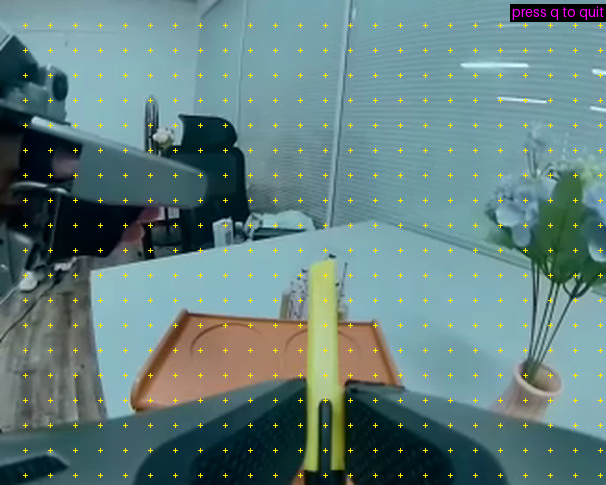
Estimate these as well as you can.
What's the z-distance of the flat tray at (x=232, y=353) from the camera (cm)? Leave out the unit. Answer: 28.3
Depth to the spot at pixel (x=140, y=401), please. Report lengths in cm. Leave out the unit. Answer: 20.7
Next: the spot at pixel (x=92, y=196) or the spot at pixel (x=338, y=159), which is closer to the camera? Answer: spot at pixel (x=92, y=196)
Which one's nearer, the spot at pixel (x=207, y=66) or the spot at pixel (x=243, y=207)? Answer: spot at pixel (x=243, y=207)
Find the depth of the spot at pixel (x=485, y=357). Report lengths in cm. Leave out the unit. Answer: 37.2
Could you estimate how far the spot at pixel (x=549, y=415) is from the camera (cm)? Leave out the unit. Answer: 25.3
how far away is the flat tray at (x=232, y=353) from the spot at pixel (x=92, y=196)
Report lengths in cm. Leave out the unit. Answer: 21.5
